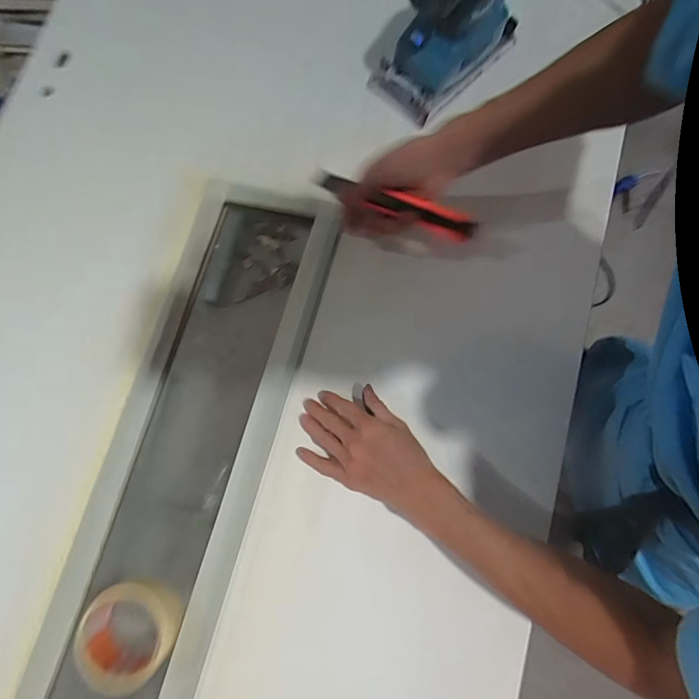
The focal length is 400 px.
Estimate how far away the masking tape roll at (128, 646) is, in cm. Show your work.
Edge pixels: (127, 581), (127, 696)
True size across the line of sight ≈ 12.2 cm
Size in pixels = 696 − 581 = 115 px
Depth = focal length × true size / size in pixels = 400 × 12.2 / 115 = 42.4 cm
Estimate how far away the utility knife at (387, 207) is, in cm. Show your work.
Edge pixels: (319, 177), (475, 232)
True size across the line of sight ≈ 18.9 cm
Size in pixels = √((475 − 319)² + (232 − 177)²) = 165 px
Depth = focal length × true size / size in pixels = 400 × 18.9 / 165 = 45.8 cm
